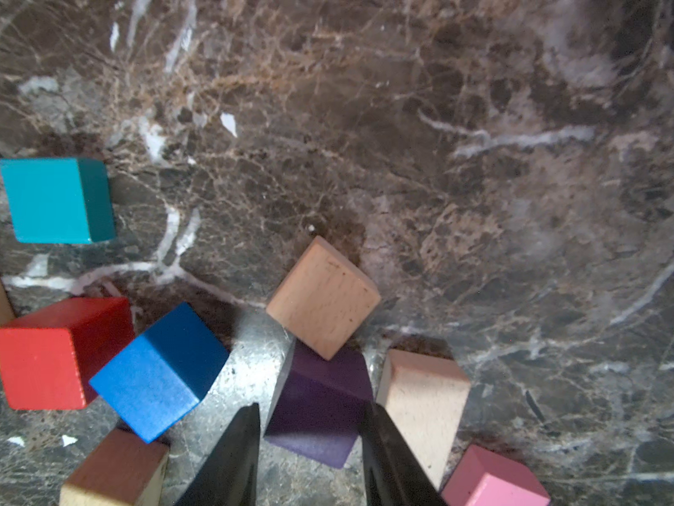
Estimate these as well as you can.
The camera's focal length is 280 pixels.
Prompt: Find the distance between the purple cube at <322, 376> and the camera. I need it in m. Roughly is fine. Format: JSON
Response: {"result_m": 0.10}

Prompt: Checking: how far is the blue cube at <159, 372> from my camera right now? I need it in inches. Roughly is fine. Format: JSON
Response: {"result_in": 3}

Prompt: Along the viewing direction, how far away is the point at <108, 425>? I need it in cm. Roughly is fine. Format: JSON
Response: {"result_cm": 12}

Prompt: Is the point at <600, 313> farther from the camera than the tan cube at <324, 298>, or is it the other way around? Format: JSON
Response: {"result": "point at <600, 313>"}

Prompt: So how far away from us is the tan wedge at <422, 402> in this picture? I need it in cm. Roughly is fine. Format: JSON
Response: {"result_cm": 11}

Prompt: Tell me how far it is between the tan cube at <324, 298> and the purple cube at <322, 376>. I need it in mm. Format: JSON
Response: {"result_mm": 25}

